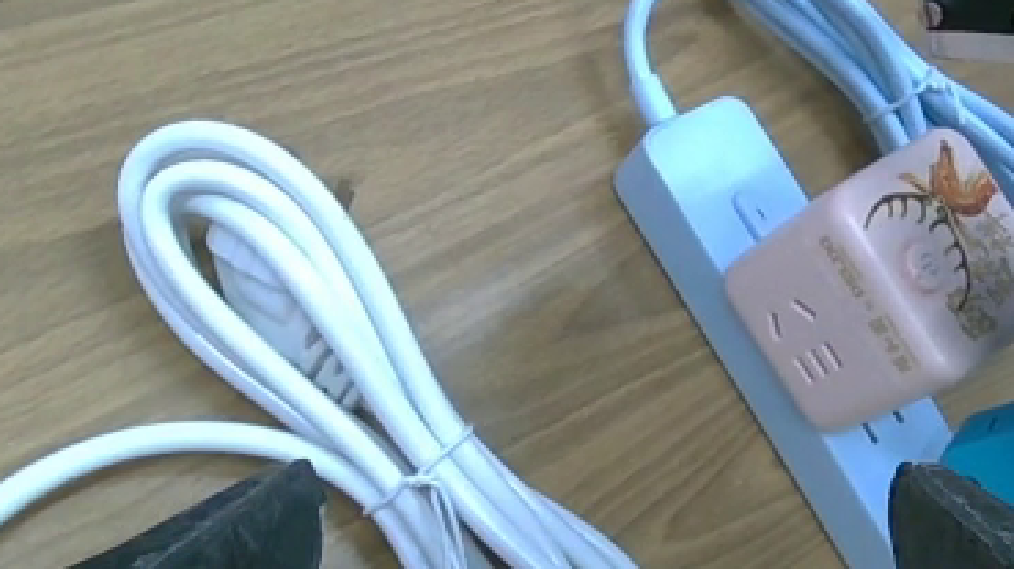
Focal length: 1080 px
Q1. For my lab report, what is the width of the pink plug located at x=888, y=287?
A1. 7.4 cm.

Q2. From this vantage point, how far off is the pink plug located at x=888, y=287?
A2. 25.8 cm.

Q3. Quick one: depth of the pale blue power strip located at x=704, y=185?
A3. 31.4 cm.

